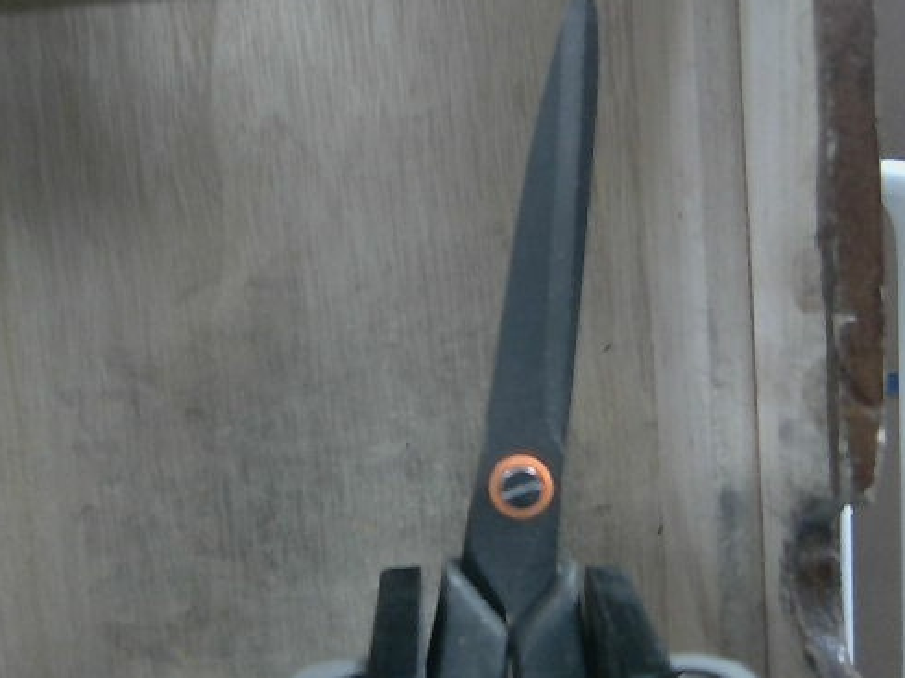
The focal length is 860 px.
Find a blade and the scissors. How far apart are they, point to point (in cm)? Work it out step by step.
Blade: pixel (512, 536), depth ≈ 14.1 cm
Scissors: pixel (540, 632), depth ≈ 13.9 cm
Gap in the image plane ≈ 1.6 cm
Depth gap = 14.1 - 13.9 = 0.2 cm
Straight-line distance = sqrt(gap in the image plane^2 + depth gap^2) = sqrt(1.6^2 + 0.2^2) = 1.6 cm
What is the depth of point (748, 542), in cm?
18.4
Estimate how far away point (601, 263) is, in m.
0.212
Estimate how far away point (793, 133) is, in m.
0.155
